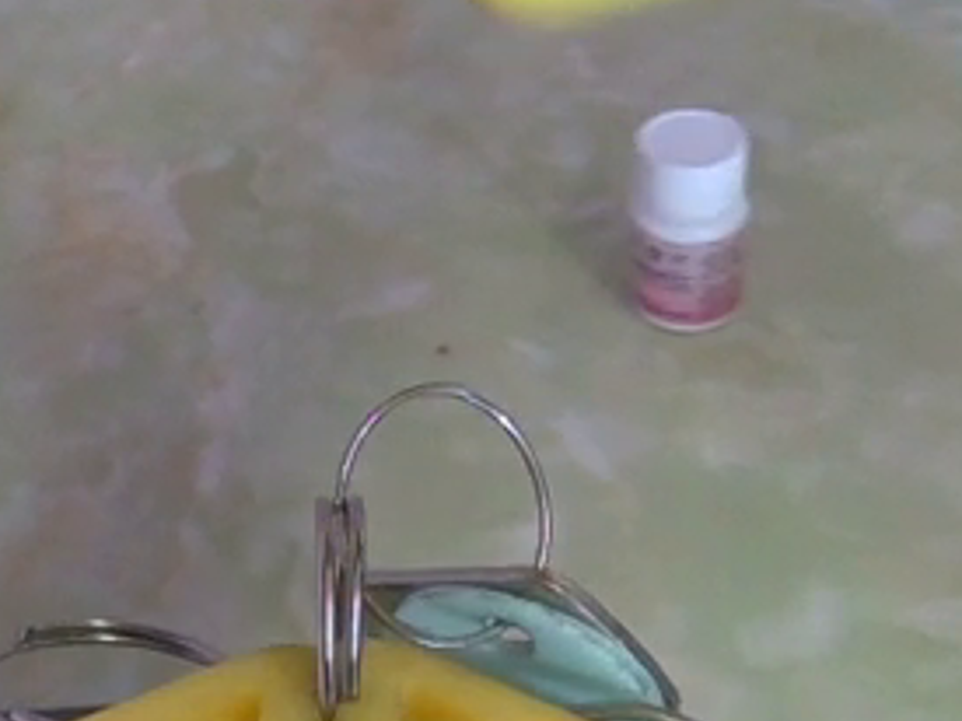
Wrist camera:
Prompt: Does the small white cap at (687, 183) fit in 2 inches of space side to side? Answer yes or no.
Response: Yes.

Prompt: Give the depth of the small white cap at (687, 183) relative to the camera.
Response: Around 0.322 meters.

